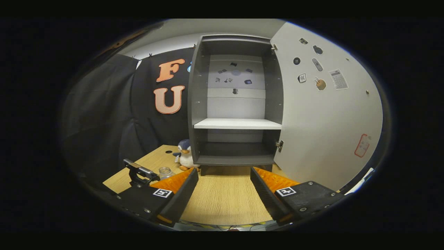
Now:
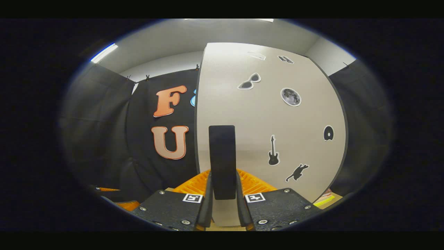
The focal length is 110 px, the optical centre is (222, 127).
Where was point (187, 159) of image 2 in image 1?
[181, 111]
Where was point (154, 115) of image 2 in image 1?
[157, 80]
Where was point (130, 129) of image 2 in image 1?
[134, 94]
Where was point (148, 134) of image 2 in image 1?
[150, 96]
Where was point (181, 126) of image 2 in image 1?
[179, 86]
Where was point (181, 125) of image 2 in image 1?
[179, 85]
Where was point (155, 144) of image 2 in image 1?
[155, 102]
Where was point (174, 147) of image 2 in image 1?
[172, 103]
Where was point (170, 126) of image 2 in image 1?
[170, 86]
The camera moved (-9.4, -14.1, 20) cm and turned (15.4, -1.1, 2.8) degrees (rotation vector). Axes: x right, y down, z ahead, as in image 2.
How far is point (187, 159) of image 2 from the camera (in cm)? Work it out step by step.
Match in image 1: (181, 111)
Lens distortion: too large to triangulate
Depth ≈ 81.2 cm
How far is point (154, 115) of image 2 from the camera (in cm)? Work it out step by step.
Match in image 1: (157, 80)
Lens distortion: too large to triangulate
Depth ≈ 88.0 cm
